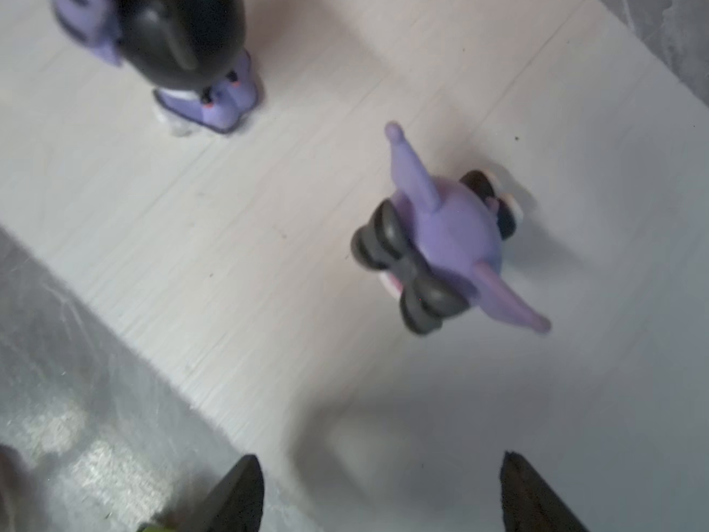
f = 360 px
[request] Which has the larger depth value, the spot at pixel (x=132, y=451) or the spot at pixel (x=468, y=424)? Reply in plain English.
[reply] The spot at pixel (x=132, y=451), I'd say.
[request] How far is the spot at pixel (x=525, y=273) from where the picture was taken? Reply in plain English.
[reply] About 122 millimeters from the camera.
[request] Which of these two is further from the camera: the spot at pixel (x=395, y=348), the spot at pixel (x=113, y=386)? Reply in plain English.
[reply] The spot at pixel (x=113, y=386) sits farther back.
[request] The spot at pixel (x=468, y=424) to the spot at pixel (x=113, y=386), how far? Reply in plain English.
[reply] Estimated: 157 millimeters.
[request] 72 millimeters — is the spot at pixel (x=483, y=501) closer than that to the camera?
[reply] no
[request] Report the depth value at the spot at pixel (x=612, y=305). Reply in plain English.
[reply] About 122 millimeters from the camera.
